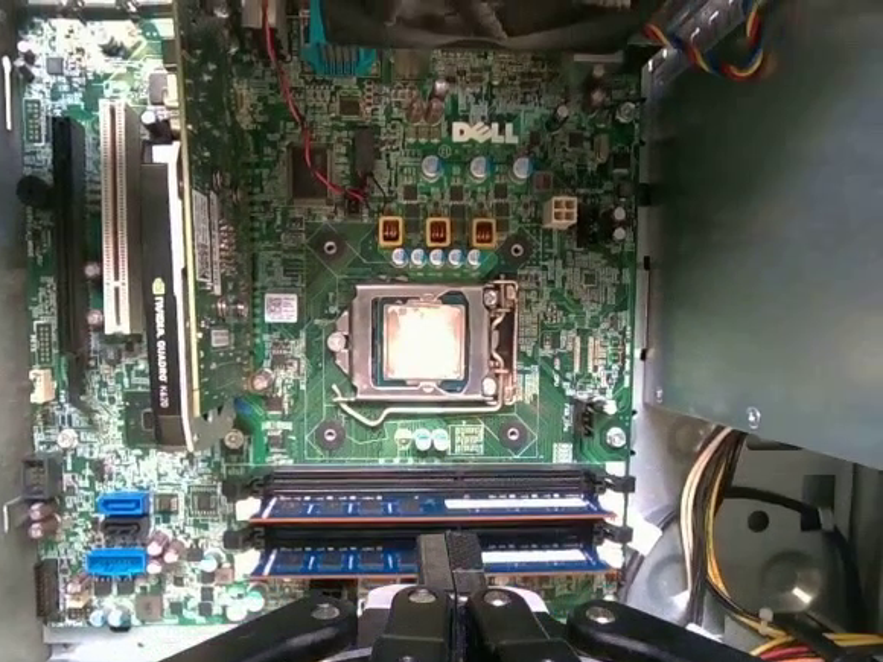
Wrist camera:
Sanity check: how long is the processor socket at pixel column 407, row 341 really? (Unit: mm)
75 mm or so.

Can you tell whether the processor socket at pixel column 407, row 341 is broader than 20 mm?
Yes

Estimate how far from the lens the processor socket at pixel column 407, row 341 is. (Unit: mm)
Approximately 239 mm.

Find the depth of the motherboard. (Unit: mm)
Close to 241 mm.

